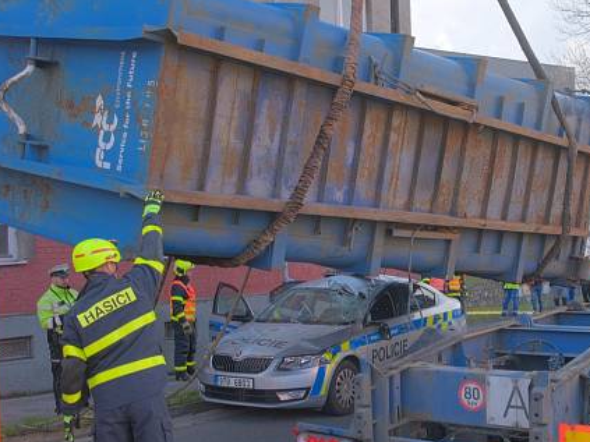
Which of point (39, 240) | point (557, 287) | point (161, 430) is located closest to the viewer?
point (161, 430)

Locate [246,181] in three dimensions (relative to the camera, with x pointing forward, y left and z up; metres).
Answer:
(5.92, 0.31, 0.25)

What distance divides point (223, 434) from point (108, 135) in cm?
447

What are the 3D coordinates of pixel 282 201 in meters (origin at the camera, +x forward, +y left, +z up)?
(6.02, 0.08, 0.13)

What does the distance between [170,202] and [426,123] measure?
7.68 feet

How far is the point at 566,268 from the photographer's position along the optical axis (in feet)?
29.5

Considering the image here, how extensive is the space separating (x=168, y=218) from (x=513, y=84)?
360cm

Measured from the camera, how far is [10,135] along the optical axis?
6016 millimetres

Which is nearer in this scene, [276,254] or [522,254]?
[276,254]

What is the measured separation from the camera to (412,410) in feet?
19.4

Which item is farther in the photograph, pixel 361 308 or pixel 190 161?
pixel 361 308

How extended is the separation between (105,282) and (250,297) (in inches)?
392

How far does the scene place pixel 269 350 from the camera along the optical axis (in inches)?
383

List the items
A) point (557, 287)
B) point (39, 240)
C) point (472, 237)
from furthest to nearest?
point (39, 240) > point (557, 287) > point (472, 237)

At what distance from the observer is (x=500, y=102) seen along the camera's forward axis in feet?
24.7

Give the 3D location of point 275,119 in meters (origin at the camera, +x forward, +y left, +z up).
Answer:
(5.98, 0.12, 0.66)

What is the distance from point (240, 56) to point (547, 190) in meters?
3.94

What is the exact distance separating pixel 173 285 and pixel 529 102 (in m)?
6.33

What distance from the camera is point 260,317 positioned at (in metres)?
10.9

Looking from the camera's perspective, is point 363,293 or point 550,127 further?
point 363,293

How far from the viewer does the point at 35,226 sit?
596 cm

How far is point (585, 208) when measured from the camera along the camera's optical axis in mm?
8926

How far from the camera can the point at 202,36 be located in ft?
17.7
